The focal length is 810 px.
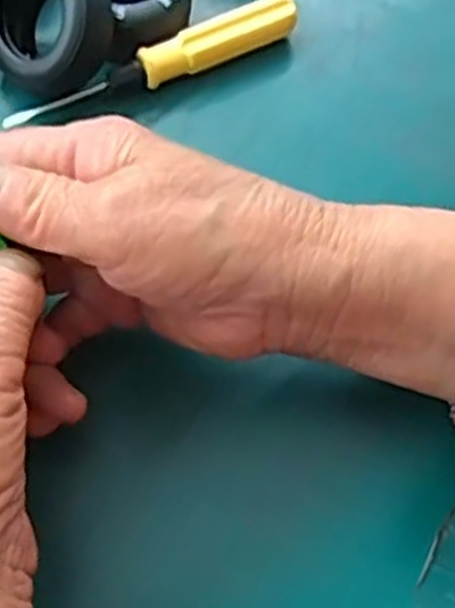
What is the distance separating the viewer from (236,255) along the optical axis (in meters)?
0.226

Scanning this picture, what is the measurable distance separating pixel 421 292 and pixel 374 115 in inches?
5.54

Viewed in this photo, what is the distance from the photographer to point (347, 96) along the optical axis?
36.0cm

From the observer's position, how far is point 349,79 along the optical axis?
0.363 metres

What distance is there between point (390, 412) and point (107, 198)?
12.6cm

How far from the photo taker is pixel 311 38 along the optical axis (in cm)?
36.6

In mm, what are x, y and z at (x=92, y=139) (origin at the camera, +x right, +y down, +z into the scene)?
(-39, -46, 243)

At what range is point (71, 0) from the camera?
315 millimetres

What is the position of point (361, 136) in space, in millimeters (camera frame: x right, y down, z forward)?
(55, -67, 355)

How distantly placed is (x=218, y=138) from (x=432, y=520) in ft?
0.577

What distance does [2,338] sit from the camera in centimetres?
21.3

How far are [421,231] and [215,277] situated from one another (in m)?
0.062

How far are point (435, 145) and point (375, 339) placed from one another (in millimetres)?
133

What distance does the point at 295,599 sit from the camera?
0.256 meters

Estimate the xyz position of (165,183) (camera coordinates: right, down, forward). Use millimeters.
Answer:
(-17, -31, 226)

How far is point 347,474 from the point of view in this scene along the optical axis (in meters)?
0.278

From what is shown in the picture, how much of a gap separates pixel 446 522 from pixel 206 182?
0.138 meters

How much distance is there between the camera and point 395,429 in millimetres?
281
